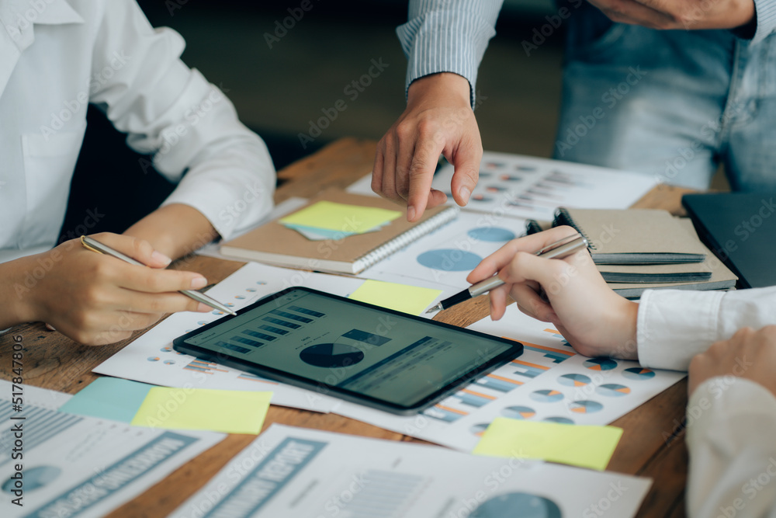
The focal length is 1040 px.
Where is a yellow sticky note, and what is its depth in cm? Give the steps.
Location: (549, 442)
Edges: (481, 439), (616, 446)
Size in pixels = sqrt((616 - 481)**2 + (446 - 439)**2) = 135 px
True size ~ 8.0 cm
Distance from the camera = focal length * true size / size in pixels = 1040 * 8.0 / 135 = 61.6 cm
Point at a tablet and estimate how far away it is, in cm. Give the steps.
Location: (350, 349)
Edges: (179, 337), (521, 352)
Size in pixels = sqrt((521 - 179)**2 + (352 - 337)**2) = 342 px
True size ~ 23.0 cm
Distance from the camera = focal length * true size / size in pixels = 1040 * 23.0 / 342 = 69.9 cm
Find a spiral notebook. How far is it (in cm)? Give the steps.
Location: (335, 250)
Edges: (221, 252), (456, 215)
Size in pixels = sqrt((456 - 221)**2 + (252 - 215)**2) = 238 px
True size ~ 20.5 cm
Distance from the camera = focal length * true size / size in pixels = 1040 * 20.5 / 238 = 89.6 cm
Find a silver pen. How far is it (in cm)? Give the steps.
Location: (496, 282)
Edges: (426, 311), (584, 238)
Size in pixels = sqrt((584 - 426)**2 + (311 - 238)**2) = 174 px
True size ~ 12.0 cm
Distance from the camera = focal length * true size / size in pixels = 1040 * 12.0 / 174 = 71.7 cm
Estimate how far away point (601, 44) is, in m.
1.16
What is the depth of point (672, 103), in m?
1.15
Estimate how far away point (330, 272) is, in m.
0.85
